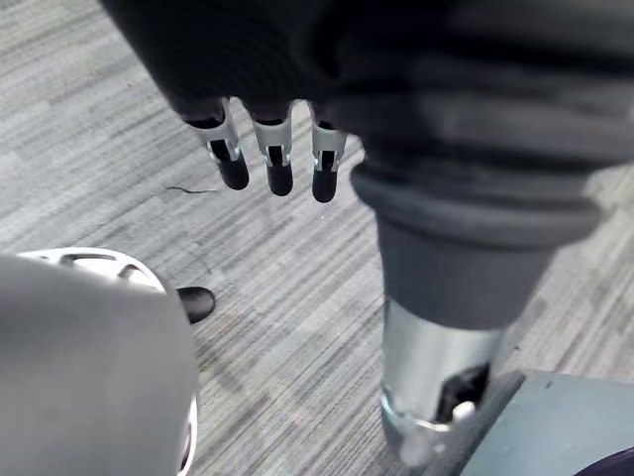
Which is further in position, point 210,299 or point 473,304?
point 210,299

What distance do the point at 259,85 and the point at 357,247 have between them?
1.954ft

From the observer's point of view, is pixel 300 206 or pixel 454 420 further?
pixel 300 206

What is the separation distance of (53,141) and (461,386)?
813 millimetres

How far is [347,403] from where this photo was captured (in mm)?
574

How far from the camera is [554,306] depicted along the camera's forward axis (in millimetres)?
717

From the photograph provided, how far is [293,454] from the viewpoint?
53.5 centimetres

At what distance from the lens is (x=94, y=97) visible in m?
0.637

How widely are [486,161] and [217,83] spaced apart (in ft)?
0.189

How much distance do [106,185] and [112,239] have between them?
4.47 inches

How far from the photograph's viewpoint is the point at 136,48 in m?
0.070

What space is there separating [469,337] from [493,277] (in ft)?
0.077

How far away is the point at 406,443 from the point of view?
14.4 cm

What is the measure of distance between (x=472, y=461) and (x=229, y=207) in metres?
0.694

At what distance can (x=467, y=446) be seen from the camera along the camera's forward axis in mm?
599

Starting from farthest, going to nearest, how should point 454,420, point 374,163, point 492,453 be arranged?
point 492,453
point 454,420
point 374,163

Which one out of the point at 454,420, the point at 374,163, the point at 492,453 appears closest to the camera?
the point at 374,163

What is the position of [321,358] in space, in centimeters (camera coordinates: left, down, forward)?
(0.6, 21.5, 58.4)

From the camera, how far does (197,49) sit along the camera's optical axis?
57 millimetres

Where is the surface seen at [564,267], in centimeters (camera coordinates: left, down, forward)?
(-59.7, 4.7, 74.2)

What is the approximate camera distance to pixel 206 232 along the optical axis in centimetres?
59.9

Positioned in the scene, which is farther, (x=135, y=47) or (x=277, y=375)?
(x=277, y=375)

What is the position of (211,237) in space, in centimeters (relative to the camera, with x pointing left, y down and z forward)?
(22.6, -2.2, 59.9)
